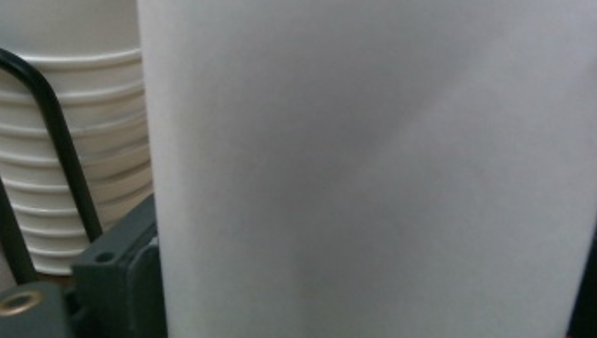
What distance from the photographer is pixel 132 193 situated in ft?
0.602

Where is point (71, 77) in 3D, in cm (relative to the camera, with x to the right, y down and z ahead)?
(-8.2, -3.3, 13.9)

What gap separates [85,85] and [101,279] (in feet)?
0.340

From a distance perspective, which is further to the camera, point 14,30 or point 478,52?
point 14,30

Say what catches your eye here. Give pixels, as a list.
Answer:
- black wire (59,149)

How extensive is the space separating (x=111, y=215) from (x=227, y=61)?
16.4 cm

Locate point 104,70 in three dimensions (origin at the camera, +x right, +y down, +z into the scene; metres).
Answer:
(-0.073, -0.037, 0.145)

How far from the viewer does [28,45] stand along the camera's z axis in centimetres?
13.1

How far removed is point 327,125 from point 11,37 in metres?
0.136

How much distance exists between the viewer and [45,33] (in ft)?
0.429

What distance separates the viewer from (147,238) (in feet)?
0.236

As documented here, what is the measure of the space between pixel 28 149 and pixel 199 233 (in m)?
0.134

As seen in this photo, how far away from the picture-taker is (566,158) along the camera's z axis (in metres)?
0.044

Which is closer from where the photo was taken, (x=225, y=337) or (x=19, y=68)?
(x=225, y=337)

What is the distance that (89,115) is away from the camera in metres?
0.150

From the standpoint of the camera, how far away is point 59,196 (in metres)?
0.166

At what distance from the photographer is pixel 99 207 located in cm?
17.6
